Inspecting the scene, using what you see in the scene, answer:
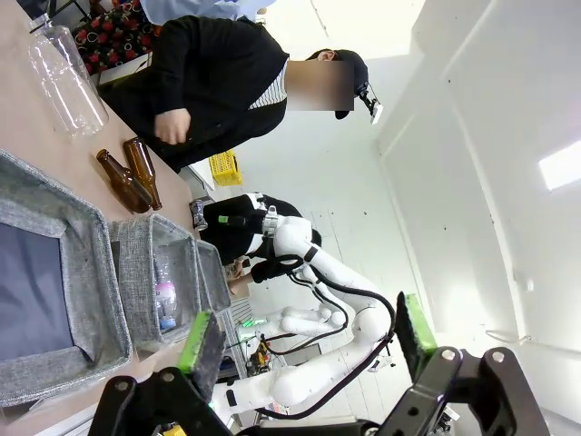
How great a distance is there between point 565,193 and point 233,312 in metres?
2.213

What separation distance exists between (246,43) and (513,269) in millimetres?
2144

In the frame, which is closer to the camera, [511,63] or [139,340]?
[139,340]

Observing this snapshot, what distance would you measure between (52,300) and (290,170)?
377.0 cm

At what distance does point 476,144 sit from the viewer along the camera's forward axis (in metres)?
2.028

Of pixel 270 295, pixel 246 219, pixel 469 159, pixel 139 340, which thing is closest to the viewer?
pixel 139 340

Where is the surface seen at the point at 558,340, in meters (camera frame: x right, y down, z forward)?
(1.692, 0.737, 1.486)

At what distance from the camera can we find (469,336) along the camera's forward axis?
2642 mm

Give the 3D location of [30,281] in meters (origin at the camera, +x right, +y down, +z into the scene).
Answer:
(-0.319, 0.071, 0.309)

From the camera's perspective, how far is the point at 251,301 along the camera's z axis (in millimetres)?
3464

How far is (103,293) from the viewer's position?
1.340 ft

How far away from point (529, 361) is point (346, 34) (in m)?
2.944

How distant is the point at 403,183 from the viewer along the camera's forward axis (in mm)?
3421

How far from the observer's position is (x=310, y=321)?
2.069 meters

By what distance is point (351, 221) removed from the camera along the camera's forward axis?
12.690 feet

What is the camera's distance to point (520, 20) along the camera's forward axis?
3.939 feet

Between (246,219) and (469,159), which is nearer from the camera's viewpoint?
(246,219)

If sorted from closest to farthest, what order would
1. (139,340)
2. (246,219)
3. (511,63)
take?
(139,340) → (246,219) → (511,63)

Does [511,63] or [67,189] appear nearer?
[67,189]

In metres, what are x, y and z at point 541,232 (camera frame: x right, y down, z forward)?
(1.504, 0.058, 1.573)

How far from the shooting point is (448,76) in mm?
2071

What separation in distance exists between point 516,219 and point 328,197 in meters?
2.401

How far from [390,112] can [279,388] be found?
2.970 meters
